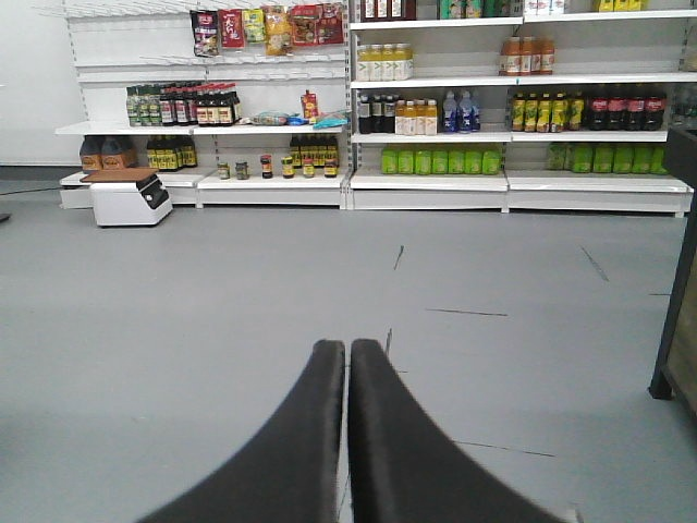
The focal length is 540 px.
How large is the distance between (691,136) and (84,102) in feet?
11.802

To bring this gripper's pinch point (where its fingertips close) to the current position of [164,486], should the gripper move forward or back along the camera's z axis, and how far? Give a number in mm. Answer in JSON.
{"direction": "forward", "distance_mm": 1193}

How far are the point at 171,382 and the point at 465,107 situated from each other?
2.155m

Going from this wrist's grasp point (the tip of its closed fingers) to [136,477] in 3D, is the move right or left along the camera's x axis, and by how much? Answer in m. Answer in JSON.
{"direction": "left", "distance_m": 0.513}

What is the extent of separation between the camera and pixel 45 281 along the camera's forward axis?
7.937 ft

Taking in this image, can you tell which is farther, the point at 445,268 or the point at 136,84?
the point at 136,84

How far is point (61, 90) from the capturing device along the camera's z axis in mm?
3692

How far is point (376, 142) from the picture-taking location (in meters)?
3.116

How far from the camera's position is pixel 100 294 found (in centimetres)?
228.3

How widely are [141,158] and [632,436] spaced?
10.940ft

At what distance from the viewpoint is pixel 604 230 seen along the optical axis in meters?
2.752

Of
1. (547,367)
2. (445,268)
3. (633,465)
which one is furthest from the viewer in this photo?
(445,268)

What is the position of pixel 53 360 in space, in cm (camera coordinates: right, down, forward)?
(-98.2, 38.3, 183.9)

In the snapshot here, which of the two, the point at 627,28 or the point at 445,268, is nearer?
the point at 445,268

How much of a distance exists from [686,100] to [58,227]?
11.692 feet

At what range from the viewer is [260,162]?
3274mm

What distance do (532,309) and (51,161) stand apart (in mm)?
3550

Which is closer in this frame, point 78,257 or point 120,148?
point 78,257

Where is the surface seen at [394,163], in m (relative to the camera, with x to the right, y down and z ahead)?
(0.296, -0.499, 3.258)

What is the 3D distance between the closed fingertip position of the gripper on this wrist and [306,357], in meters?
1.706

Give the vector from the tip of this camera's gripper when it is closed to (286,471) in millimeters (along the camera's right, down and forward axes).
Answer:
(-8, -2, -52)

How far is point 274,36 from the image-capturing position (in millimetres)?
3254

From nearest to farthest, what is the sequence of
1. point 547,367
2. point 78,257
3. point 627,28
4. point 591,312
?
point 547,367, point 591,312, point 78,257, point 627,28

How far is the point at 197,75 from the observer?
3469 mm

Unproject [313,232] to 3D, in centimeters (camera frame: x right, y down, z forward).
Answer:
(-17.5, -7.4, 288.0)

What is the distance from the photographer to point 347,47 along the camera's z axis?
10.569 ft

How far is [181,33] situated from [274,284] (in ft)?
6.431
